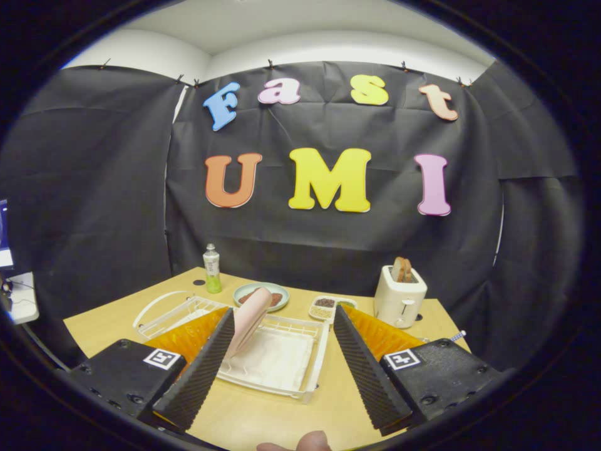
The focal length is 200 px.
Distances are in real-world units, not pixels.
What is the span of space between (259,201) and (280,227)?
0.166 meters

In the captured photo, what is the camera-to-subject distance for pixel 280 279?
0.908 meters

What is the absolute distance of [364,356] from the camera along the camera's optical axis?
7.7cm

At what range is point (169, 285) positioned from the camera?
2.273 feet

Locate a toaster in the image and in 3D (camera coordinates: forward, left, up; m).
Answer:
[399,297], at (0.485, -0.284, -0.230)

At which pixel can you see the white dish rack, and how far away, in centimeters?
[282,369], 32.7 centimeters

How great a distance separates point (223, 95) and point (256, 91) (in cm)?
22.2

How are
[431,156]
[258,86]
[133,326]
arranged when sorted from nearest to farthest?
[133,326] → [431,156] → [258,86]

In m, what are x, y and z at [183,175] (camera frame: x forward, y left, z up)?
(0.924, 0.626, 0.315)

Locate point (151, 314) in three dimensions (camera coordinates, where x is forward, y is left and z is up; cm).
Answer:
(45.1, 47.8, -33.0)

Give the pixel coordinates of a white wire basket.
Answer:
[169,313]

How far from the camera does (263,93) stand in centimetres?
82.7

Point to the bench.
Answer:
[270,419]

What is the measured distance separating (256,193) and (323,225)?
0.344 m

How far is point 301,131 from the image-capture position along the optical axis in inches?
32.42

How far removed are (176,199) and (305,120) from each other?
2.635ft

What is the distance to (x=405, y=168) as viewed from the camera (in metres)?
0.752

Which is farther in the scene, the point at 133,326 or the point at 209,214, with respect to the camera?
the point at 209,214

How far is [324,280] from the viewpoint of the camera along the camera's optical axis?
34.17 inches

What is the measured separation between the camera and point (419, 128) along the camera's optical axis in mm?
701

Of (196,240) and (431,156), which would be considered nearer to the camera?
(431,156)

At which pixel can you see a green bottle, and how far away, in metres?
(211, 270), 0.674 metres
